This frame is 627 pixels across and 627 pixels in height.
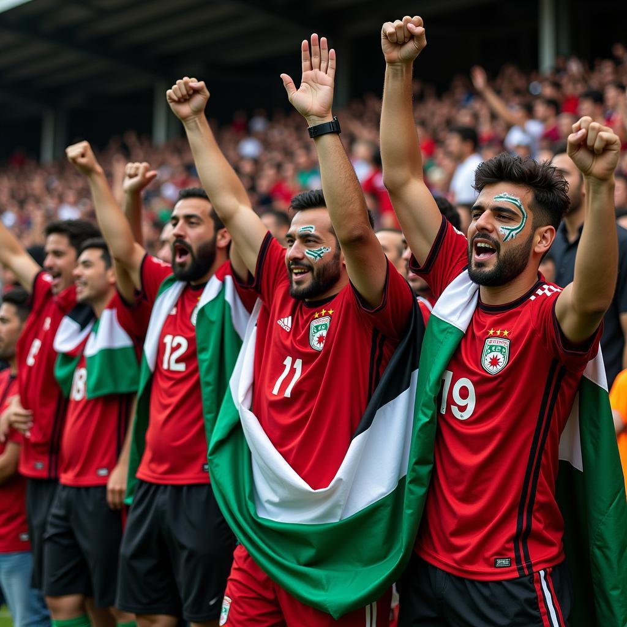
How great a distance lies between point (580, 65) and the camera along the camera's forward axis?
12.6 m

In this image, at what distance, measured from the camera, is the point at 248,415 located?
342 centimetres

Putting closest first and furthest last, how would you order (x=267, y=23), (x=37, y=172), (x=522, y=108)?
(x=522, y=108), (x=267, y=23), (x=37, y=172)

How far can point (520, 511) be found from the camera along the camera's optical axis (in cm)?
279

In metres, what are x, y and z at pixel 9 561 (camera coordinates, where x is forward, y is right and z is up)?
(5.23, -1.85, -1.50)

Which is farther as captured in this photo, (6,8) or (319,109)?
(6,8)

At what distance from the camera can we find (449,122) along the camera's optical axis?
12844mm

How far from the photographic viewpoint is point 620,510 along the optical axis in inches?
112

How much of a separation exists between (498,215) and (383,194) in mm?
6388

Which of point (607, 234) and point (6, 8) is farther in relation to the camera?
point (6, 8)

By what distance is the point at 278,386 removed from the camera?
3400mm

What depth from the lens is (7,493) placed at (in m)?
5.34

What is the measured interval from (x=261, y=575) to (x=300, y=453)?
52 centimetres

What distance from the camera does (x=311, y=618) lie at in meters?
3.16

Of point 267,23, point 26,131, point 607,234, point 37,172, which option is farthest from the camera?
point 26,131

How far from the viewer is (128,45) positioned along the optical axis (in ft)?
70.0

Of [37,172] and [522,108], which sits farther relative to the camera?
[37,172]

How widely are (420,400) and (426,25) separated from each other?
17403mm

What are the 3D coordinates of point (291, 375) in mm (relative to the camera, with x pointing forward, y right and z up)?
(3385, -85, -244)

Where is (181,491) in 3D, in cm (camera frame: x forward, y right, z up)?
(399, -61, -82)

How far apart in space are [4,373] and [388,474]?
3.71 metres

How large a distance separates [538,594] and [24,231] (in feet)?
50.1

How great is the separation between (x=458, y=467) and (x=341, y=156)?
1.17 m
